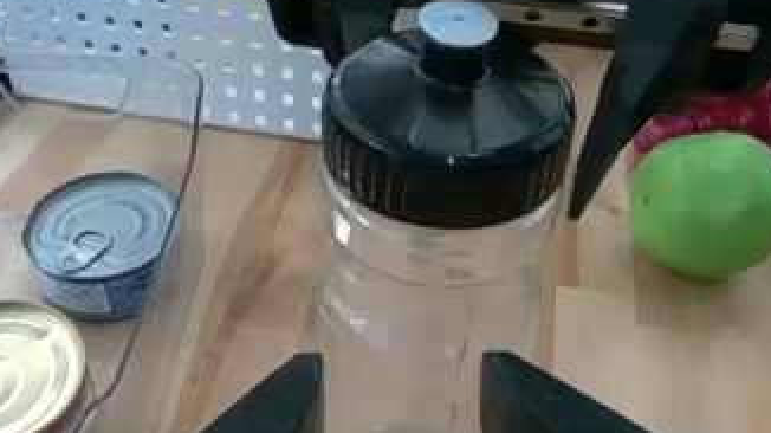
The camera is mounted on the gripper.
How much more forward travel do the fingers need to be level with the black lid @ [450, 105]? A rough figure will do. 10 centimeters.
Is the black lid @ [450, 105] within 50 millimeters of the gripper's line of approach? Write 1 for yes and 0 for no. 1
